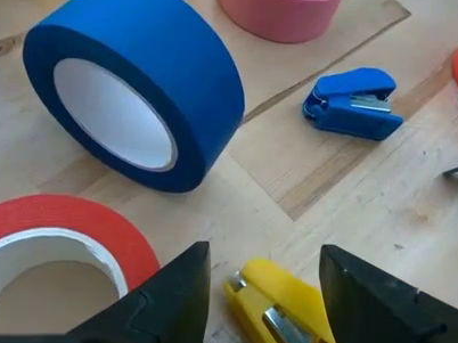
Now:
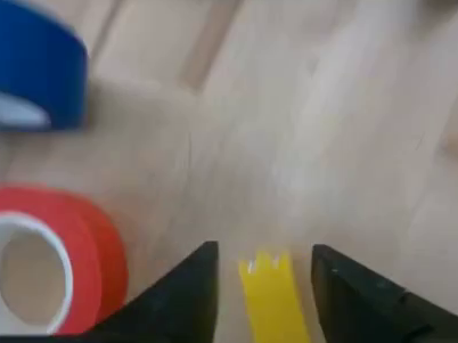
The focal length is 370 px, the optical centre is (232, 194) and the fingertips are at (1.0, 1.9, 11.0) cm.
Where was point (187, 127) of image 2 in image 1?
[271, 241]
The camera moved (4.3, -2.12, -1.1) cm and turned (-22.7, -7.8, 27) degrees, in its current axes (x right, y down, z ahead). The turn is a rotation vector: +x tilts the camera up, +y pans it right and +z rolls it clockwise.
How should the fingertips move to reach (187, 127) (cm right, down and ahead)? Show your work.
Same point in image 1: (271, 241)
Lens distortion: small
Corrected for the turn = (271, 241) rotated by (22.7, 7.8, -27) degrees = (307, 59)
Parallax in x = 307 - 187 = 120 px
Pixels from centre = 307 - 232 = 75 px
Depth = (focal length × move right - pixels from centre × move ahead) / parallax = (370 × 4.3 - 75 × (-1.1)) / 120 = (1591 - (-82.5)) / 120 = 1673.5 / 120 = 13.9 cm
Right of the camera = (x - centre x) × depth / focal length = (187 - 232) × 13.9 / 370 = -1.7 cm
Down from the camera = (y - centre y) × depth / focal length = (127 - 194) × 13.9 / 370 = -2.5 cm
Offset = (right, down, depth) - fingertips = (-1.7, -2.5, 13.9) - (1.0, 1.9, 11.0) = (-2.7, -4.4, 2.9) cm
Would the fingertips close on that exact spot? no
